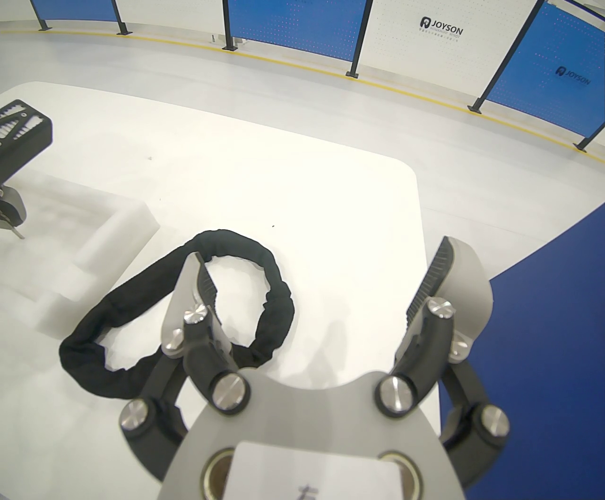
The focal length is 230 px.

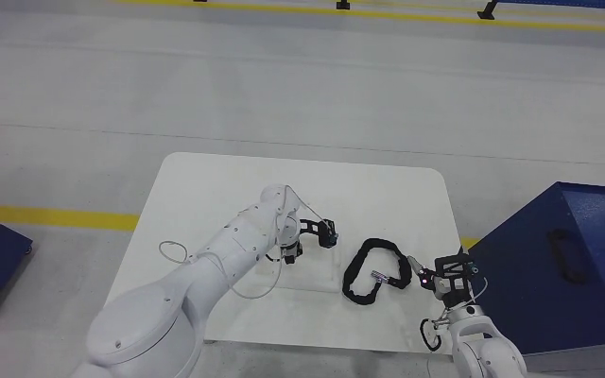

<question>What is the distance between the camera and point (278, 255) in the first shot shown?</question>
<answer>1.0 ft</answer>
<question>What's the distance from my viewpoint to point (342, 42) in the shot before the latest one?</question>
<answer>7.5 ft</answer>
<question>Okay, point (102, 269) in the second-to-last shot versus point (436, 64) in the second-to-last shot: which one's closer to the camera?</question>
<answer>point (102, 269) in the second-to-last shot</answer>
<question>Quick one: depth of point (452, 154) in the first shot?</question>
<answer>5.8 ft</answer>
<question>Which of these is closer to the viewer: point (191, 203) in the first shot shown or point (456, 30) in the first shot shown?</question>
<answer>point (191, 203) in the first shot shown</answer>
